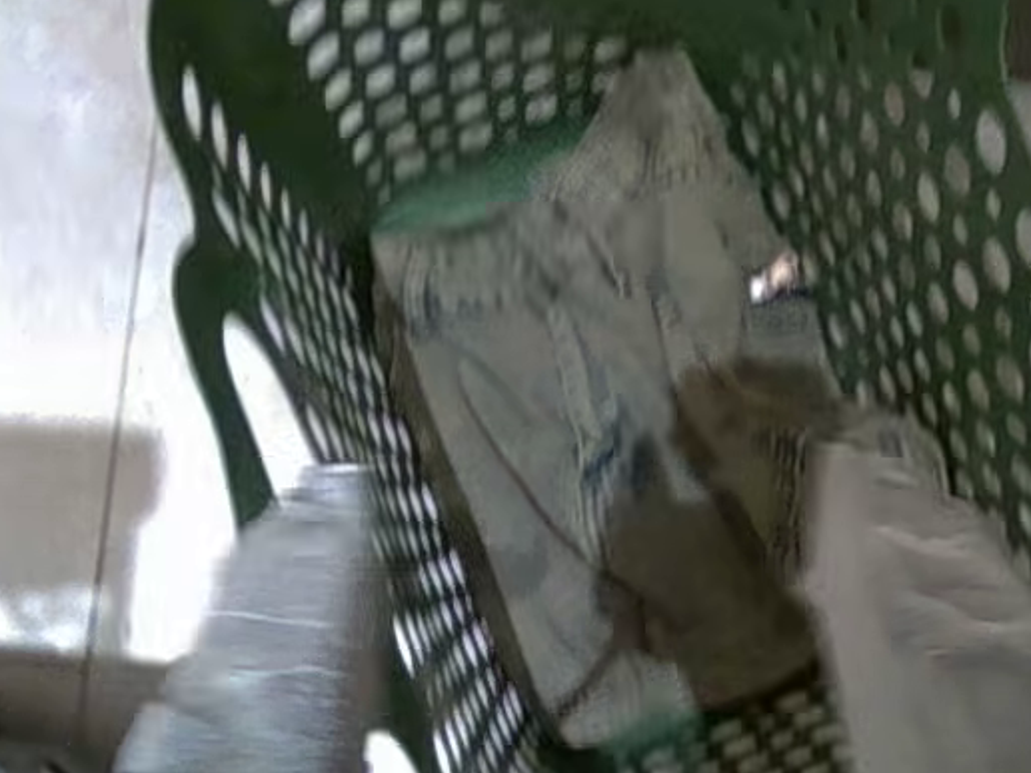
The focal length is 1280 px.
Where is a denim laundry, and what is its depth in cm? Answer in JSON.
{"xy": [614, 390], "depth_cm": 64.4}
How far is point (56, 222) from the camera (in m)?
0.703
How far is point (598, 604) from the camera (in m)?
0.644
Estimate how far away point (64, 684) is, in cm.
69.6
